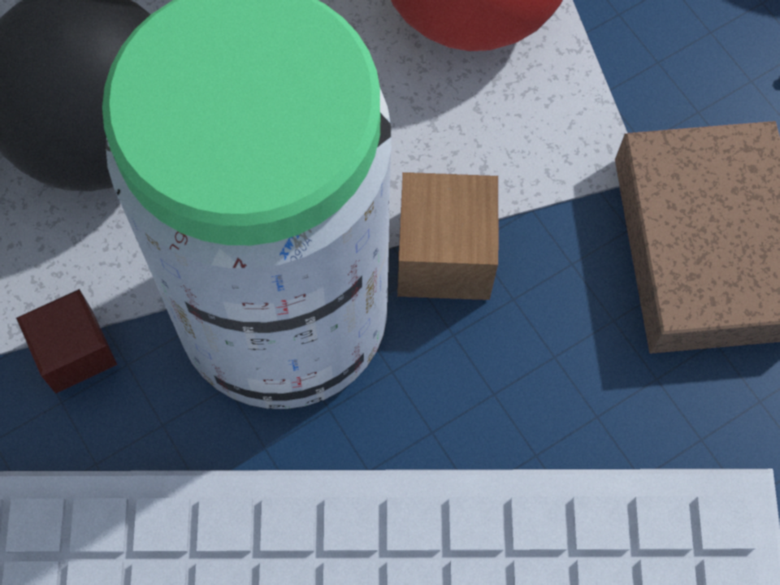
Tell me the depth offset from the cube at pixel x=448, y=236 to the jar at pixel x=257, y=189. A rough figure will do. -120 millimetres
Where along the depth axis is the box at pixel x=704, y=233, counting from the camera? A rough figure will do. 411 millimetres
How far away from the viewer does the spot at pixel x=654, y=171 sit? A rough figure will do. 419 millimetres
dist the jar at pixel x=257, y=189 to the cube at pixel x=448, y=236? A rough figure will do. 129 millimetres
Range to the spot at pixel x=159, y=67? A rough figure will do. 289 millimetres
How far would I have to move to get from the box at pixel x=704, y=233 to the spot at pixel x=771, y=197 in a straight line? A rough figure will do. 27 millimetres
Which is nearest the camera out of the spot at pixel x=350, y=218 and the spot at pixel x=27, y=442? the spot at pixel x=350, y=218
